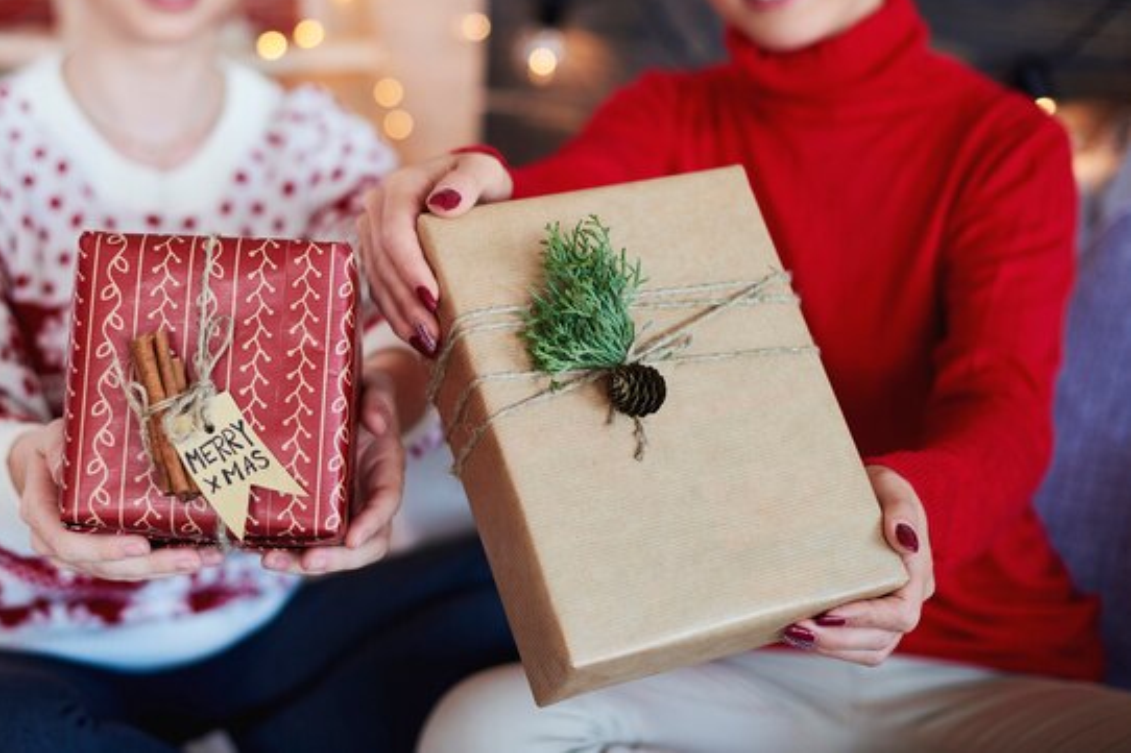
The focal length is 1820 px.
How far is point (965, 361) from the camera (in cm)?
123.8
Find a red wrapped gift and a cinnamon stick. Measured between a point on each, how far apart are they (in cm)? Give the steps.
Red wrapped gift: pixel (215, 357), depth ≈ 105.2 cm
Cinnamon stick: pixel (170, 393), depth ≈ 104.0 cm
Difference in the image plane ≈ 3.2 cm
Depth difference = 105.2 - 104.0 = 1.2 cm
Total distance = sqrt(difference in the image plane^2 + depth difference^2) = sqrt(3.2^2 + 1.2^2) = 3.4 cm
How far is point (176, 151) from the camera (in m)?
1.475
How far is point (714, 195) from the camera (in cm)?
111.1
